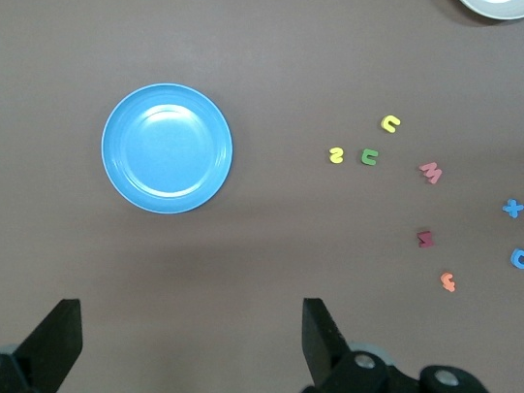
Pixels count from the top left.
[request] Which way is the blue plate near x=168, y=149, left or right of the gripper jaws?
[reply] Left for the blue plate near x=168, y=149.
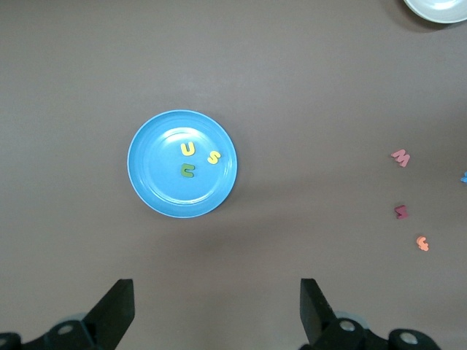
[request] Which way is the blue plate near x=182, y=156, left or right of the gripper jaws?
[reply] Left for the blue plate near x=182, y=156.
